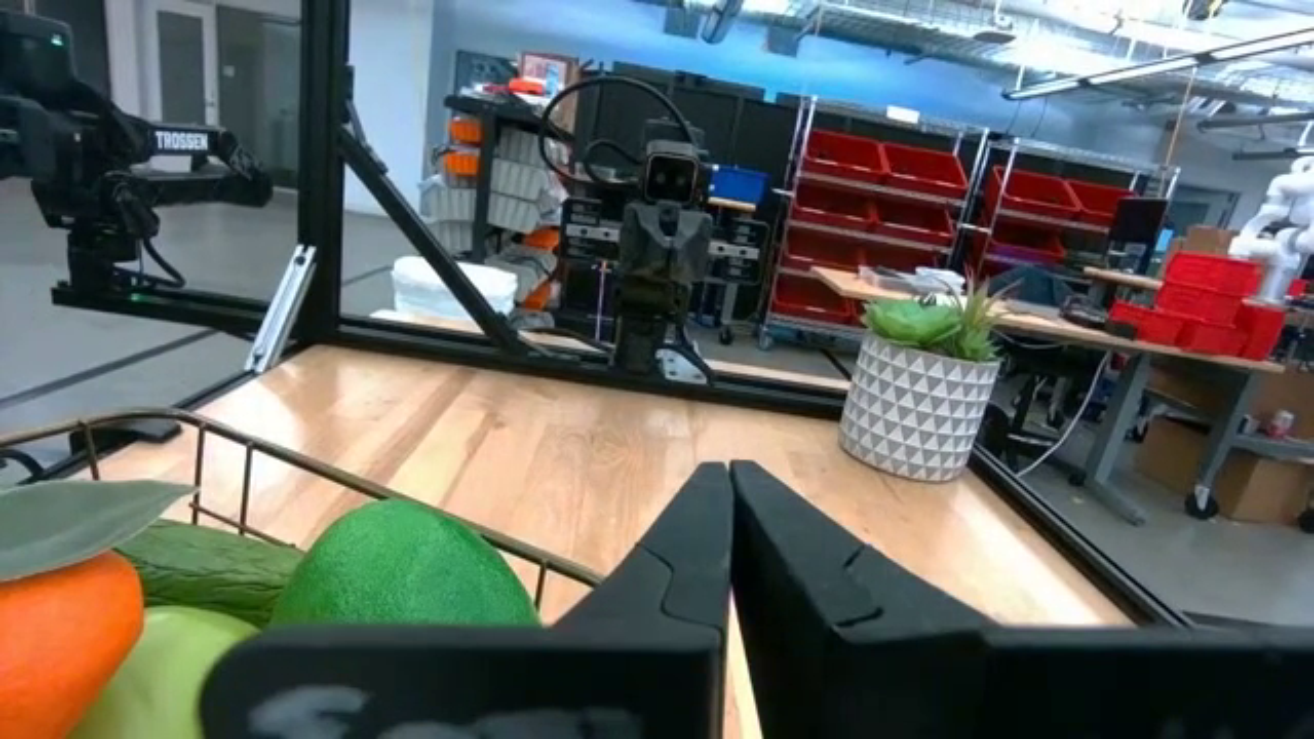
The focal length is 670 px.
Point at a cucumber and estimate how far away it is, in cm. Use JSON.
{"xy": [208, 567], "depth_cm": 20.1}
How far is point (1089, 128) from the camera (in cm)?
506.2
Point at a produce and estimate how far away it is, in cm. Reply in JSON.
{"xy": [70, 608], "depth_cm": 11.8}
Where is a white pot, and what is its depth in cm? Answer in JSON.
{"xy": [918, 391], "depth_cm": 61.9}
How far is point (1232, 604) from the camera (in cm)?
223.5
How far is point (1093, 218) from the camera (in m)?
4.045
